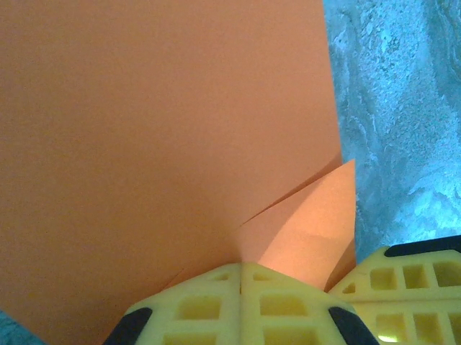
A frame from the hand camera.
the paper at (160,120) lateral offset from jaws:
left: 2 cm
